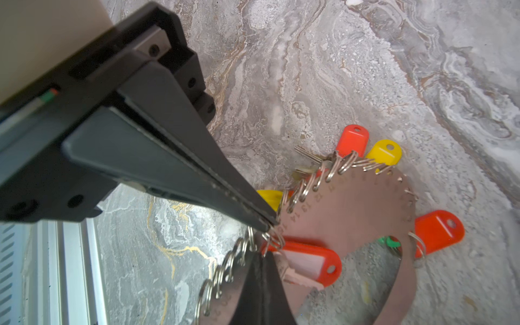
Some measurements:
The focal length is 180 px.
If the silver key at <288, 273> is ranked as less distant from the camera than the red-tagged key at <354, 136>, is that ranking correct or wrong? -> correct
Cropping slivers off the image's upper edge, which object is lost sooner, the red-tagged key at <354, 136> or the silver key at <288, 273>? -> the red-tagged key
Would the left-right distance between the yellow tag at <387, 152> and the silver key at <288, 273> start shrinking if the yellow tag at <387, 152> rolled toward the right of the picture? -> no
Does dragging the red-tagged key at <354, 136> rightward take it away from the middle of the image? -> yes
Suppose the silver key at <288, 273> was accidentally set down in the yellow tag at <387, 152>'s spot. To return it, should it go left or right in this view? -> left
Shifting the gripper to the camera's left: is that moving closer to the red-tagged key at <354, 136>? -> no
